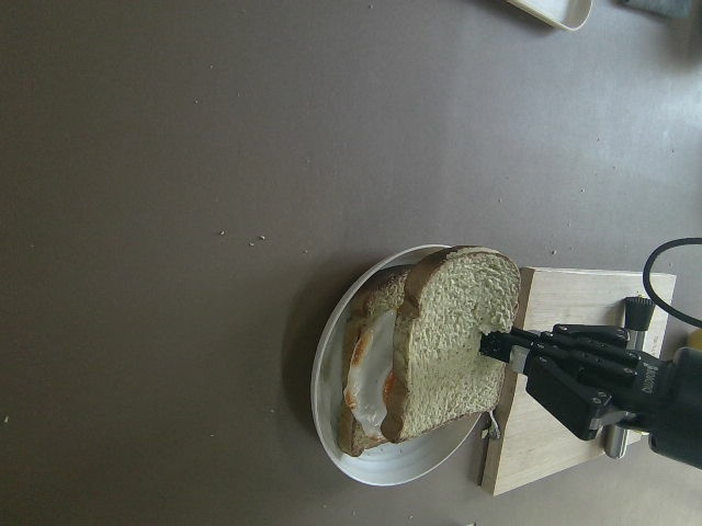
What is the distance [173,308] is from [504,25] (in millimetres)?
351

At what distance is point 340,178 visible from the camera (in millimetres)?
361

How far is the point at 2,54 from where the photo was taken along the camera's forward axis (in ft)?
0.781

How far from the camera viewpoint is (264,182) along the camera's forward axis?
1.076 feet

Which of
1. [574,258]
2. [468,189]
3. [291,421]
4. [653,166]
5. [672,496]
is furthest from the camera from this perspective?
[672,496]

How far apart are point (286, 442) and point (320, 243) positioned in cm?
14.8

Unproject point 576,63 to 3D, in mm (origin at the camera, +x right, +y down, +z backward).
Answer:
(220, -199, -498)

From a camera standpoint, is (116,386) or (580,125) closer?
(116,386)

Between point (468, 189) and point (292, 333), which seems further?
point (468, 189)

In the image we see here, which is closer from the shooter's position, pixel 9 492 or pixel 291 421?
pixel 9 492

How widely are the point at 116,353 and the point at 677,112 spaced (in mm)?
691

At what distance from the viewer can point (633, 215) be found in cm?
61.9

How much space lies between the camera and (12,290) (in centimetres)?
25.7

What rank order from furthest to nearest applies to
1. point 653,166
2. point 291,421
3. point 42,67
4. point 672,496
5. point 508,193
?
point 672,496 > point 653,166 > point 508,193 > point 291,421 > point 42,67

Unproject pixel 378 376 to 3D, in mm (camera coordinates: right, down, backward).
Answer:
(20, 82, -377)

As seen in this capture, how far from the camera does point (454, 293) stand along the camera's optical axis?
14.21 inches

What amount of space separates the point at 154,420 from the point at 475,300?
23.3 centimetres

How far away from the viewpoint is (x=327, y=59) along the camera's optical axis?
33.8 cm

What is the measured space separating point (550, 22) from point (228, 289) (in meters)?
0.364

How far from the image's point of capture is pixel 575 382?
1.124ft

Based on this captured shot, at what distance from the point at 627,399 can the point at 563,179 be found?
26.0 cm

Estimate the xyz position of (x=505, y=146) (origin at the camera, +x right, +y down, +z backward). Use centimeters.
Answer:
(13.8, -10.7, -45.8)

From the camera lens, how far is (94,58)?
10.25 inches
